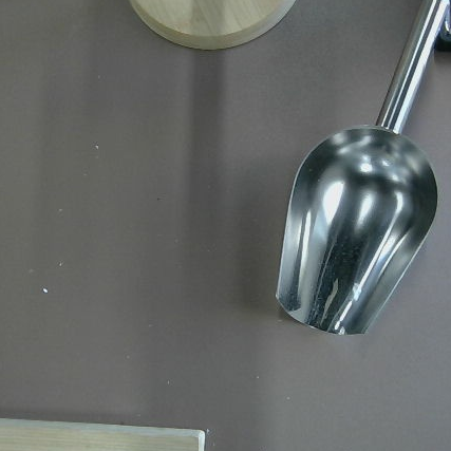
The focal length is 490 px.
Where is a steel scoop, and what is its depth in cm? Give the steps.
Pixel: (356, 233)
Edge pixels: (333, 135), (436, 187)
Apparent size = √((436 - 333)² + (187 - 135)²) = 115 px
Real size ≈ 7.7 cm
Depth = focal length · real size / apparent size = 490 · 7.7 / 115 = 32.8 cm
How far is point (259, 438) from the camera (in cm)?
35.9
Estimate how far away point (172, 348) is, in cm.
36.9
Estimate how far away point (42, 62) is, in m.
0.40
